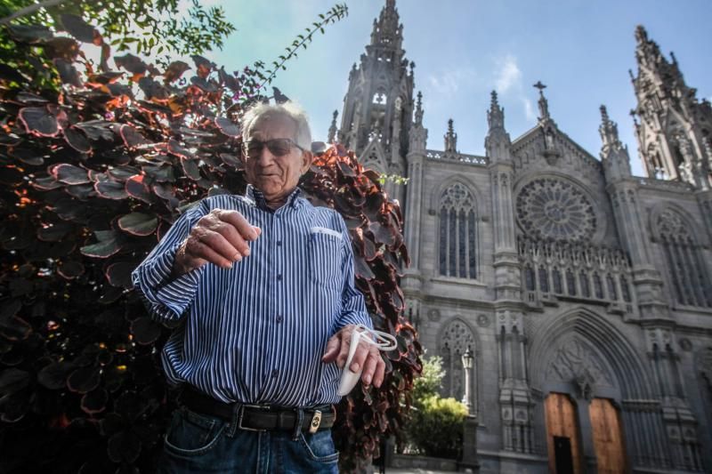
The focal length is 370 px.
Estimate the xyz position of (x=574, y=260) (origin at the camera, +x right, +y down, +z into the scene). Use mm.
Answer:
(9874, 1046, 16922)

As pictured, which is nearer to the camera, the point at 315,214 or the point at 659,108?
the point at 315,214

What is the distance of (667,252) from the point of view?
18359 mm

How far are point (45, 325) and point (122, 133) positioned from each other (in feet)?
2.85

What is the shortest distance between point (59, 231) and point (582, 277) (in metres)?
19.0

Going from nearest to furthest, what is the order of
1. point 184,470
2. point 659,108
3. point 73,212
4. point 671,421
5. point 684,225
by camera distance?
point 184,470
point 73,212
point 671,421
point 684,225
point 659,108

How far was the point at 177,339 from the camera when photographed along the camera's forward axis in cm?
129

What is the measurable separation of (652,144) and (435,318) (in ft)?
65.8

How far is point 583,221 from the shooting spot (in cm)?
1908

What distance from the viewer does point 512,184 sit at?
746 inches

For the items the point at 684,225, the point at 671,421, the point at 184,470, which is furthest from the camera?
the point at 684,225

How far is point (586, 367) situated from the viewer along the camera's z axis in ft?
51.5

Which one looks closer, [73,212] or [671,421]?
[73,212]

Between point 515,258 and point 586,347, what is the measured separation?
4767 mm

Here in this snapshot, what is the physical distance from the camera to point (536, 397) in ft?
47.4

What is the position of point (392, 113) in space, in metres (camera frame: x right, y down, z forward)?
(2.20, -7.36, 22.28)

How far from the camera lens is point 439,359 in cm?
1355

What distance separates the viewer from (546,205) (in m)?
19.3

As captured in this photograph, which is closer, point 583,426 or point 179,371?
point 179,371

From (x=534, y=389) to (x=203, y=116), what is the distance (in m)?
16.0

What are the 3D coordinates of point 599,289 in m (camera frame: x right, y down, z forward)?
(10.80, 2.33, 16.61)

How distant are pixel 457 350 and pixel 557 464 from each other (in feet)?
16.7

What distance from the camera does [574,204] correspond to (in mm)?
19359
